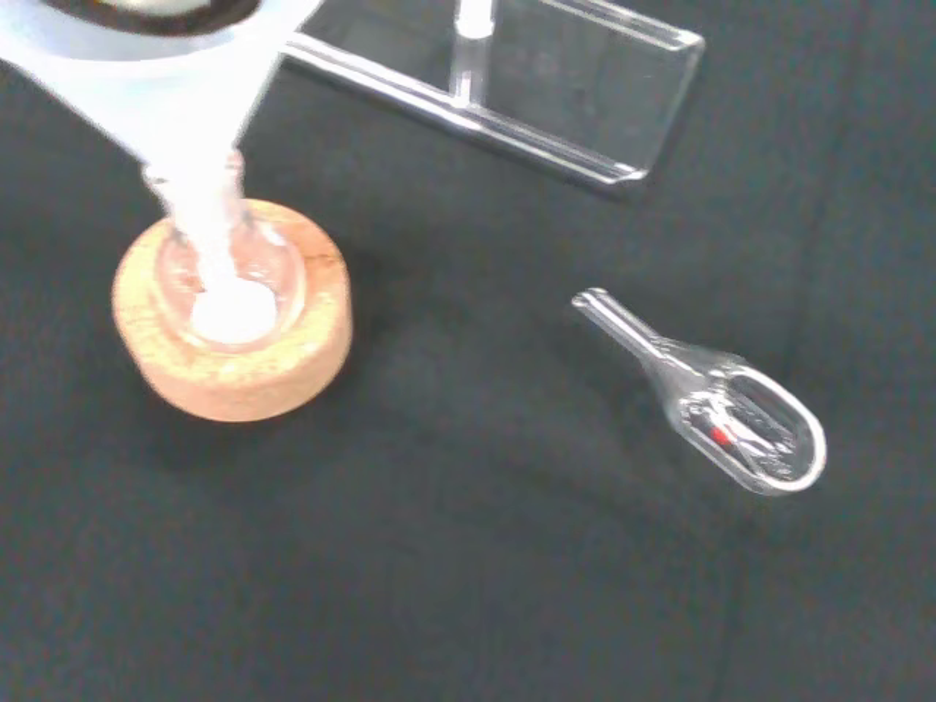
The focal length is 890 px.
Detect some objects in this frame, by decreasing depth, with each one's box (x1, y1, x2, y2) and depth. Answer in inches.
- clear acrylic stand: [284, 0, 705, 186], 16.4 in
- clear glass flask: [573, 288, 826, 496], 12.7 in
- clear glass flask: [143, 152, 306, 352], 11.9 in
- round cork stand: [113, 200, 352, 423], 11.9 in
- white plastic funnel: [0, 0, 323, 173], 8.2 in

